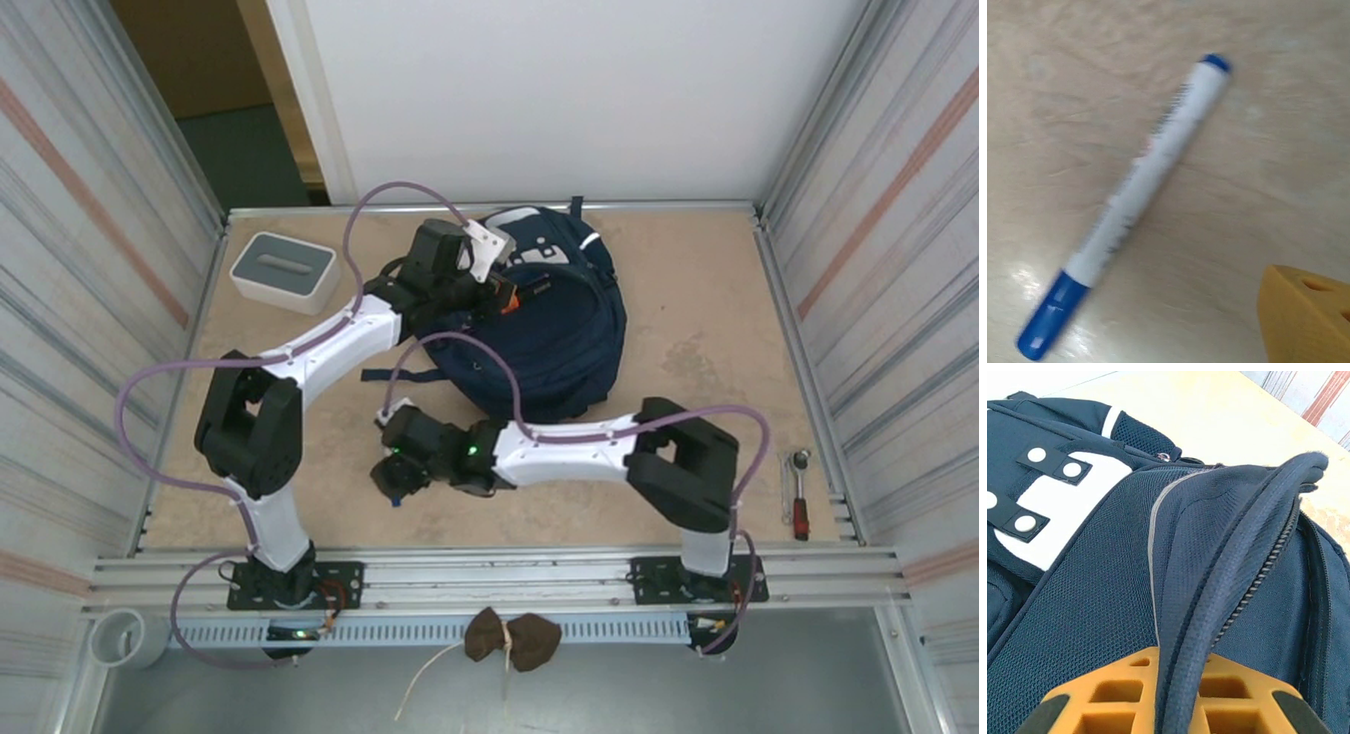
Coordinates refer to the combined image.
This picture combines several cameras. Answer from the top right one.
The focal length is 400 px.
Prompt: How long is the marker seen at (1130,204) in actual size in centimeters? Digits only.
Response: 13.8

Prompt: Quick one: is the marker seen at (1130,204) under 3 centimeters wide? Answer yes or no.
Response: yes

